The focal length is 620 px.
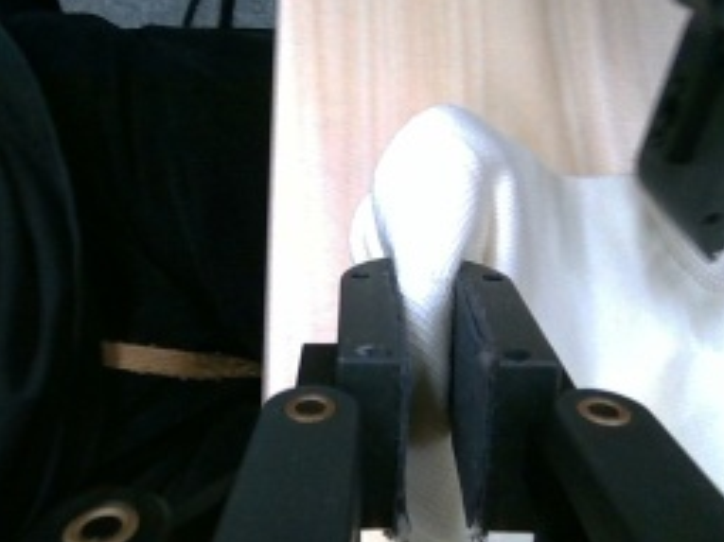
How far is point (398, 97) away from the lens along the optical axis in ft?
0.574

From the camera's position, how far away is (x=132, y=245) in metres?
0.254

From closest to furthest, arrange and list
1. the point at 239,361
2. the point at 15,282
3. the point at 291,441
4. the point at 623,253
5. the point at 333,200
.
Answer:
the point at 291,441, the point at 623,253, the point at 333,200, the point at 15,282, the point at 239,361

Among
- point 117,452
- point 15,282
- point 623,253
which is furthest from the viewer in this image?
point 117,452

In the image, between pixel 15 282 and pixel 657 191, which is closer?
pixel 657 191

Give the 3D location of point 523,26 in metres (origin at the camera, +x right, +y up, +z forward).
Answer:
(0.048, 0.072, 0.181)

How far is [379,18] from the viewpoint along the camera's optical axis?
0.599 feet

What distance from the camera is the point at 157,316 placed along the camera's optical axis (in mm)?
250

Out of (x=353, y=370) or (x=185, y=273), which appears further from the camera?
(x=185, y=273)

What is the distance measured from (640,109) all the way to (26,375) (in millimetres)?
206

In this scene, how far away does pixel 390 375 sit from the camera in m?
0.070

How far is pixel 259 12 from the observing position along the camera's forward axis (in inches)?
39.51

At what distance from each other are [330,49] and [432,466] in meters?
0.131

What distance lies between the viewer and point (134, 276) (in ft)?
0.820

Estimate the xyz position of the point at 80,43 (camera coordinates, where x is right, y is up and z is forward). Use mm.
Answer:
(-130, 105, 283)

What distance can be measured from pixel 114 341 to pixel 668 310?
19.7cm

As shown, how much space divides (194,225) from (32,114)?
0.077m

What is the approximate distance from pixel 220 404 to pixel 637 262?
18.2 cm

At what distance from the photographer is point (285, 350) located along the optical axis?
0.155 metres

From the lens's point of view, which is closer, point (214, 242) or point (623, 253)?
point (623, 253)

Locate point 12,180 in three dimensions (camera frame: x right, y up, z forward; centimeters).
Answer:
(-12.9, 3.4, 22.6)

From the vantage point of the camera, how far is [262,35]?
314 mm

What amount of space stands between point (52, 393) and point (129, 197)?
90mm
